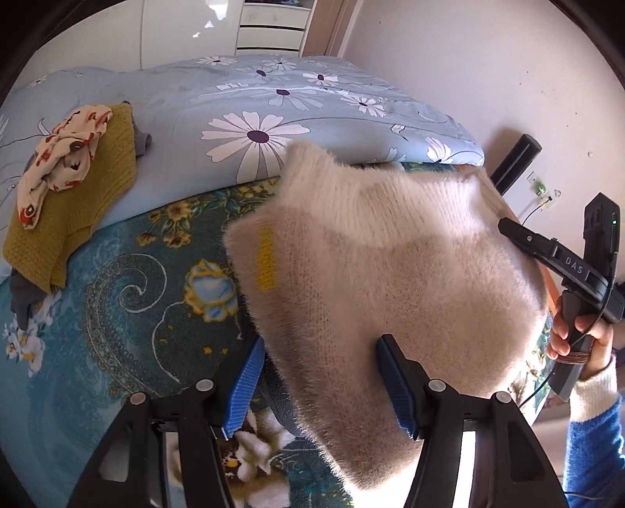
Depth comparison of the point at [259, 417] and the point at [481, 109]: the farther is the point at [481, 109].
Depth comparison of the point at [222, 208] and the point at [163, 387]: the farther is the point at [222, 208].
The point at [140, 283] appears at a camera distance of 10.2 in.
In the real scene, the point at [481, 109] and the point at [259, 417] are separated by 88.2 in, point to point.
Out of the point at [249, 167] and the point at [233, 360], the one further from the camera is the point at [249, 167].
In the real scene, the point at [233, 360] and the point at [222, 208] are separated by 12.1 in, point to point.
